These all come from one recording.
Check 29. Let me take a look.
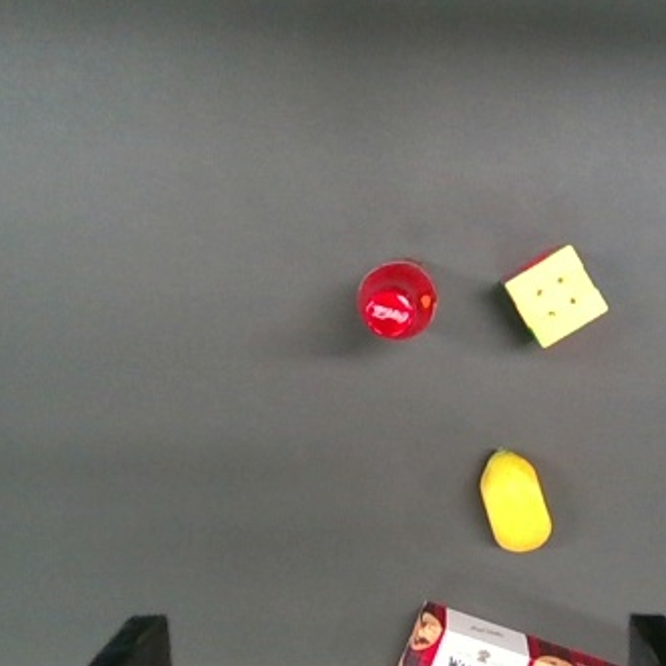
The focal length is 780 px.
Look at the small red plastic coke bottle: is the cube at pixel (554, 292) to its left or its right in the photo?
right
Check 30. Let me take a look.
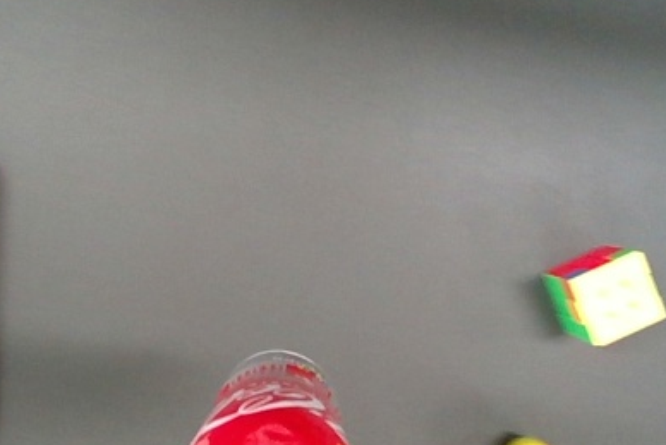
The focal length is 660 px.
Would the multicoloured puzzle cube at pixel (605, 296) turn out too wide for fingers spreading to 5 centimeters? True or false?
true
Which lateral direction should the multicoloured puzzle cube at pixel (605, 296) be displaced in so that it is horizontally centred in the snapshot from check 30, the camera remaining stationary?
left
